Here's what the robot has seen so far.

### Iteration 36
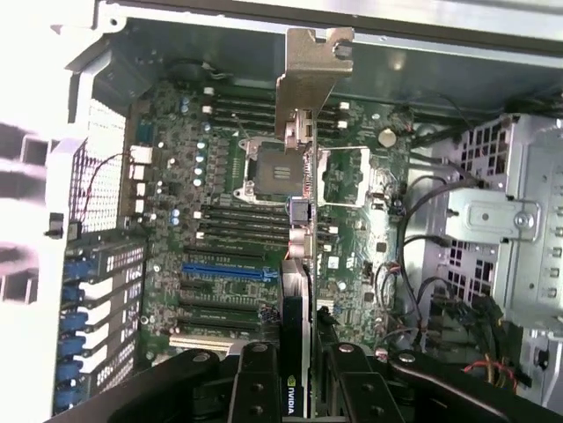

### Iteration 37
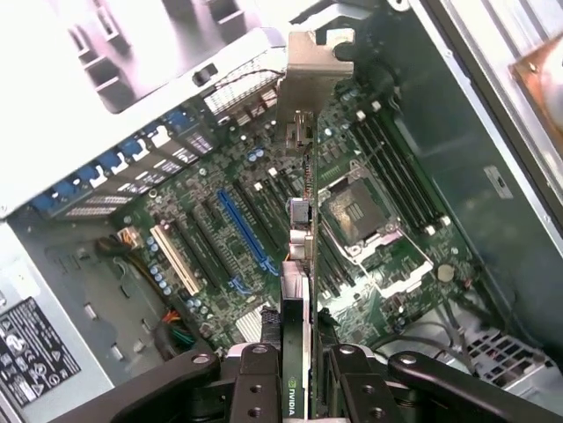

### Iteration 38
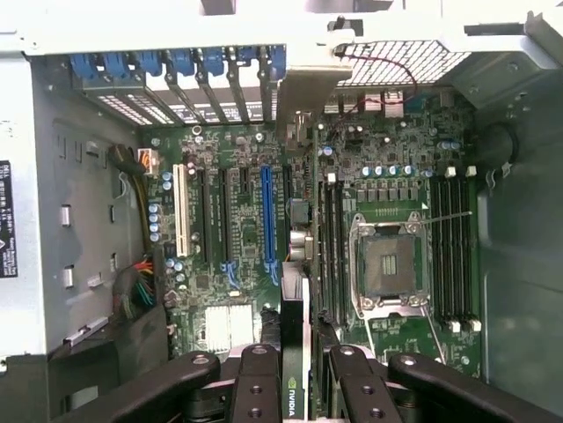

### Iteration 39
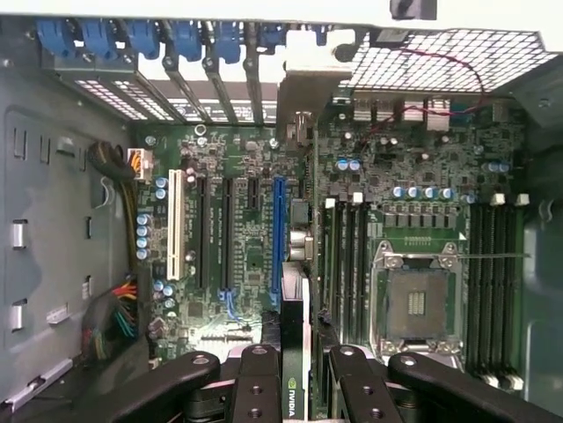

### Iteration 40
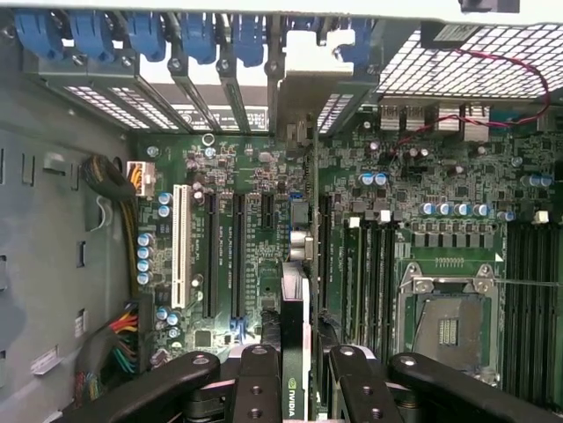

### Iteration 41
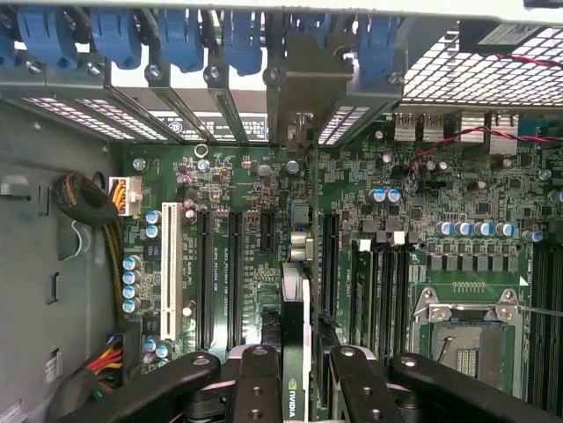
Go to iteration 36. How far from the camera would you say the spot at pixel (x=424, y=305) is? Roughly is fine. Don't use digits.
thirty-nine centimetres
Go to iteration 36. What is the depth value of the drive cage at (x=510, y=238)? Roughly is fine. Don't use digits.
thirty-two centimetres
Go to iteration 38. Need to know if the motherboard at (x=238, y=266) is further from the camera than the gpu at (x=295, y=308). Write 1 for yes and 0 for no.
1
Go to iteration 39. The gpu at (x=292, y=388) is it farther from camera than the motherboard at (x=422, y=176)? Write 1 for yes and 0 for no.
0
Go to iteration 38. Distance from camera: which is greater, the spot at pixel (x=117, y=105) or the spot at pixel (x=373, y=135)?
the spot at pixel (x=373, y=135)
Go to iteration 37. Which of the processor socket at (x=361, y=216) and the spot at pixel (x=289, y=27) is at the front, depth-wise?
the spot at pixel (x=289, y=27)
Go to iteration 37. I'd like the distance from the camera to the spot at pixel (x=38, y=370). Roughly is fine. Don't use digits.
twenty-four centimetres
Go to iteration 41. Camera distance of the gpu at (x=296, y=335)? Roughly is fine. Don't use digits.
thirteen centimetres
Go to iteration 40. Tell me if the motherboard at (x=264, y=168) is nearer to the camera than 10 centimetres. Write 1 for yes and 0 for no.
0
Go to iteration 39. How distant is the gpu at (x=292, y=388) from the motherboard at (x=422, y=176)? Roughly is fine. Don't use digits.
twenty-two centimetres
